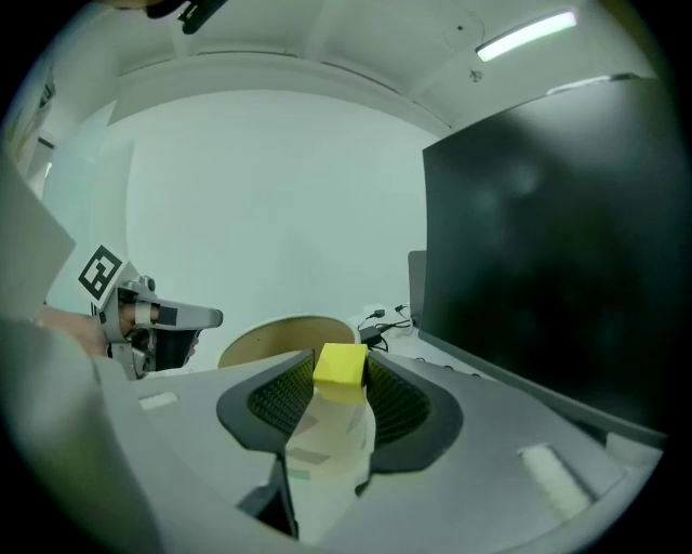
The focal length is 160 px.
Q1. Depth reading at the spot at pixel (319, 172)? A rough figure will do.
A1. 114 centimetres

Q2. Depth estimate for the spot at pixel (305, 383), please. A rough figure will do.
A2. 9 centimetres

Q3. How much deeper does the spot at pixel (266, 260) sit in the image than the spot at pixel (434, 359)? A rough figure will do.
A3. 70 centimetres

